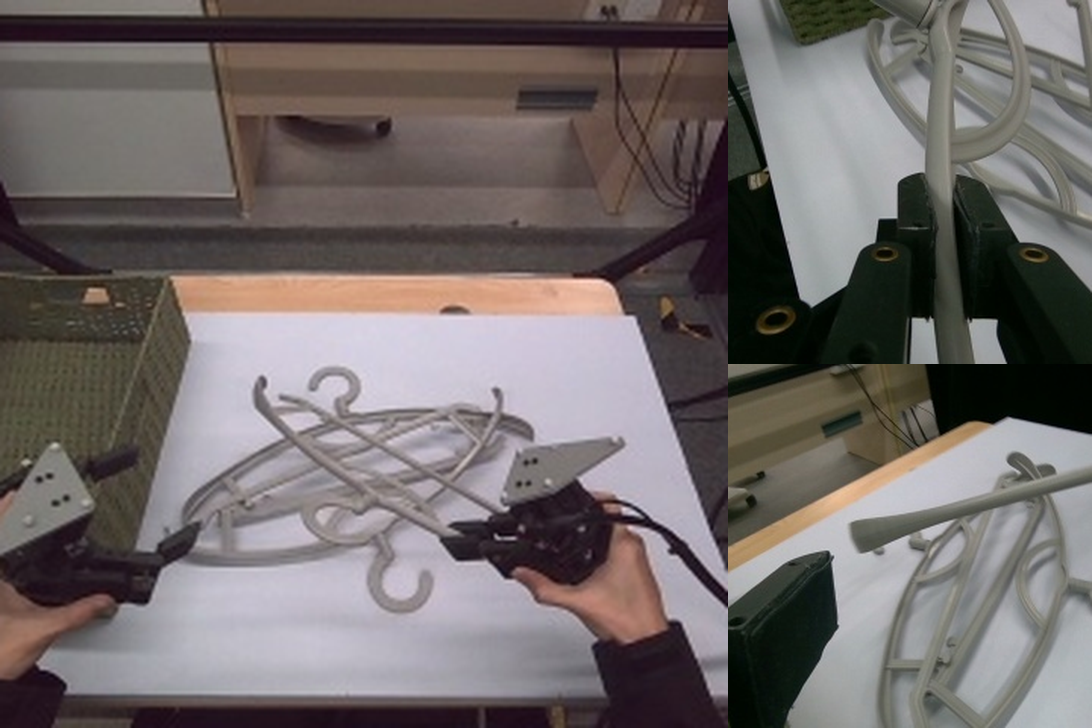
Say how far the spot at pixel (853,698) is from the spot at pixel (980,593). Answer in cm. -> ~15.5 centimetres
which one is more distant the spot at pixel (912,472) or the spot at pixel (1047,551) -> The spot at pixel (912,472)
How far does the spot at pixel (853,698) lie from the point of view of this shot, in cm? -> ~27.6 centimetres
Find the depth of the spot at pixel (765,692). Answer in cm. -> ~6.6 centimetres
